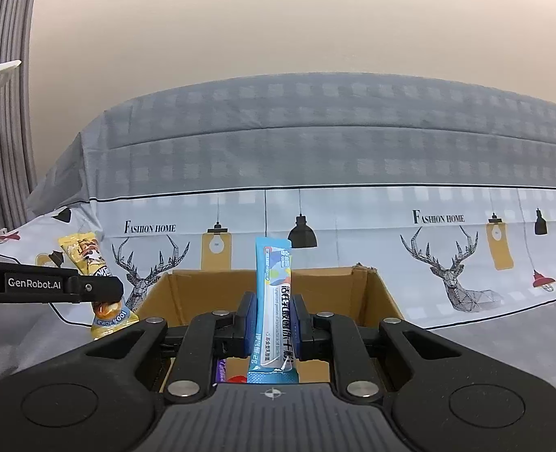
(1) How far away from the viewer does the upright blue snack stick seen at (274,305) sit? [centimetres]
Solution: 12.7cm from the camera.
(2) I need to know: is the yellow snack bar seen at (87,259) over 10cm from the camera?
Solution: yes
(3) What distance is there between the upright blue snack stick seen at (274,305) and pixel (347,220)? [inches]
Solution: Just about 19.4in.
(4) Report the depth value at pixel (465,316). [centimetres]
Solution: Depth: 45.3cm.
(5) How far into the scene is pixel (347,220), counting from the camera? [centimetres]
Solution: Looks like 59.6cm.
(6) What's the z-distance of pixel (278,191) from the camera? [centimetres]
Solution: Roughly 61.7cm from the viewpoint.
